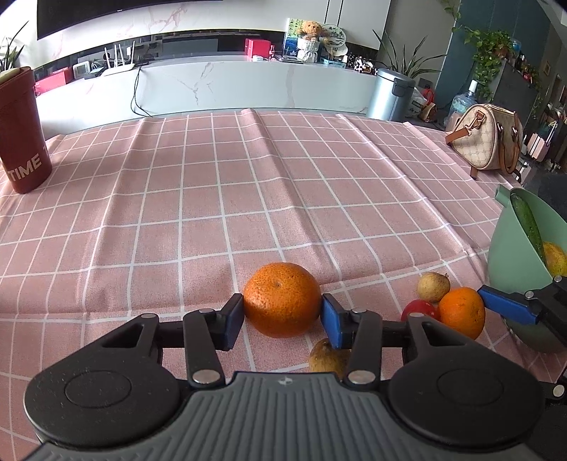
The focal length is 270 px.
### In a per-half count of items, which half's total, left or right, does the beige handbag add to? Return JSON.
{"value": "right"}

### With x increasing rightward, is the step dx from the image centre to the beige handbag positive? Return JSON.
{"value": "yes"}

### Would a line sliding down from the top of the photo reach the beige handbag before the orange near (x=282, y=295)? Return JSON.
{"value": "yes"}

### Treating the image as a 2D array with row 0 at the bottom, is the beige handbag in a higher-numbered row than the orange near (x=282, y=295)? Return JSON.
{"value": "yes"}

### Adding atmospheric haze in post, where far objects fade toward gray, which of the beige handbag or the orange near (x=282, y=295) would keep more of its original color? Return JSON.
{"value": "the orange"}

